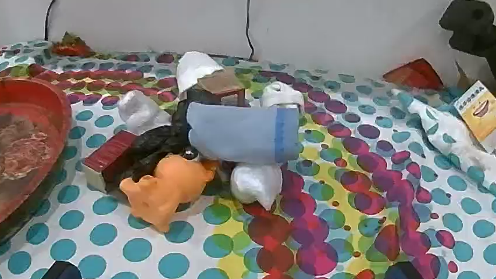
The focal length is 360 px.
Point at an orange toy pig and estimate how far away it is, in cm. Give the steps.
Location: (180, 179)
Opposite edges: (135, 216), (187, 159)
Size in the image = √((187 − 135)² + (216 − 159)²) = 77 px
Physical size ≈ 6.5 cm
Distance from the camera = focal length × physical size ÷ size in the image = 360 × 6.5 ÷ 77 = 30.4 cm
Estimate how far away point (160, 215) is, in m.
0.278
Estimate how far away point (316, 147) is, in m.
0.377
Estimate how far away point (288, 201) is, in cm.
31.9
